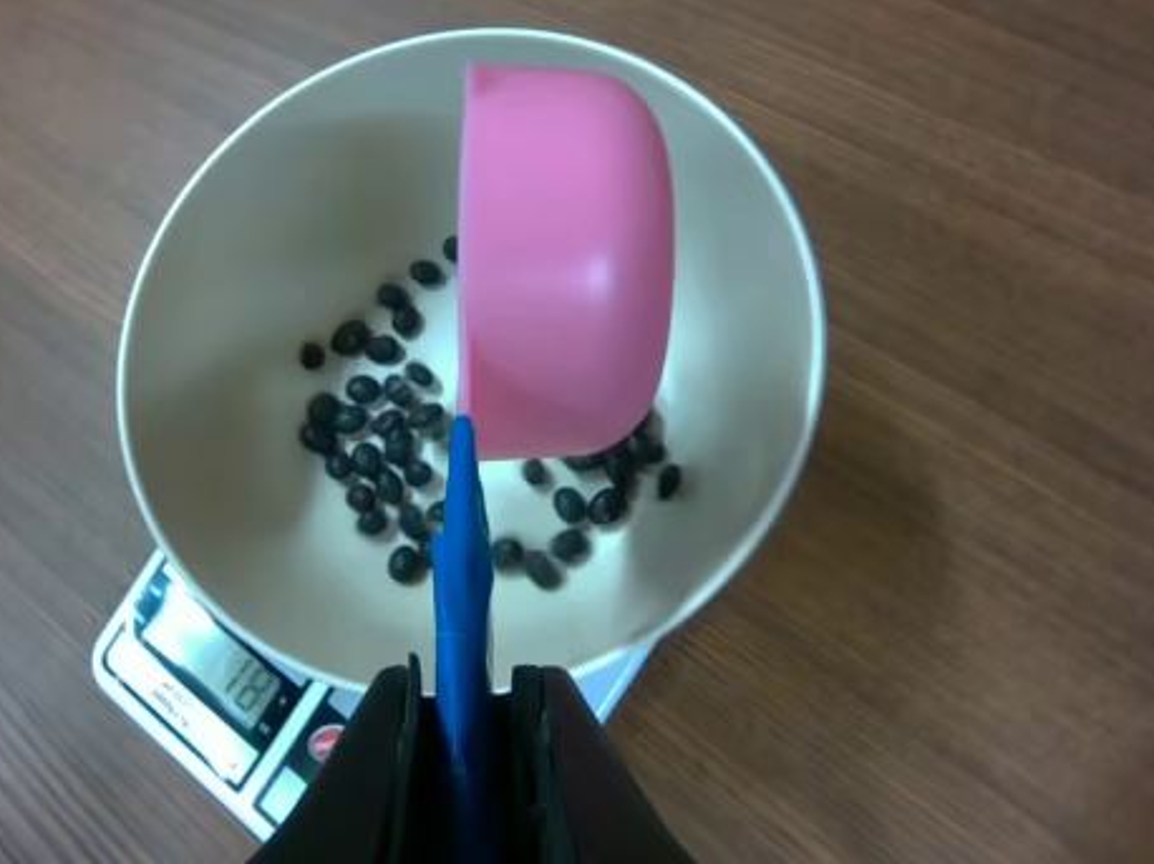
1. Would a 7 cm slot accommodate the pink scoop at (568, 238) widthwise? True or false?
True
2. From where the camera stands, is the white scale at (238, 714) or the blue handle at (454, 578) closer?
blue handle
3. Next: overall length of the pink scoop at (568, 238). In centimetres, please. Leave out the unit.
6.4
4. Is the pink scoop at (568, 238) nearer the camera than the white bowl at (316, 205), or is it the reverse?
pink scoop
5. I'm wondering how far the white bowl at (316, 205) is from the blue handle at (454, 578). In centimetres, please. Leave out the unit.
17.8
